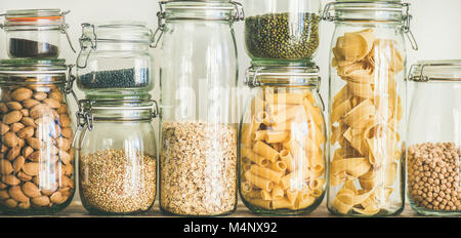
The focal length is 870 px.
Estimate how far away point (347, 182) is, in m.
1.040
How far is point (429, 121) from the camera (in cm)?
106.9
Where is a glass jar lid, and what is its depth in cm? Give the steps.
Pixel: (283, 76)
Edges: (246, 76), (319, 76)
Apparent span = 319 - 246 = 73 px
Actual span ≈ 8.7 cm
Distance from the camera = focal length · actual span / apparent span = 870 · 8.7 / 73 = 103.7 cm
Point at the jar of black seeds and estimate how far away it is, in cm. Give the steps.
Pixel: (115, 61)
Edges: (113, 98), (117, 22)
Apparent span = √((117 - 113)² + (98 - 22)²) = 76 px
Actual span ≈ 9.3 cm
Distance from the camera = focal length · actual span / apparent span = 870 · 9.3 / 76 = 106.5 cm
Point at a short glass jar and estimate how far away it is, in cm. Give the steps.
Pixel: (283, 142)
Edges: (280, 214), (284, 67)
Apparent span = √((284 - 280)² + (214 - 67)²) = 147 px
Actual span ≈ 17.5 cm
Distance from the camera = focal length · actual span / apparent span = 870 · 17.5 / 147 = 103.6 cm
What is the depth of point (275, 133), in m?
1.019
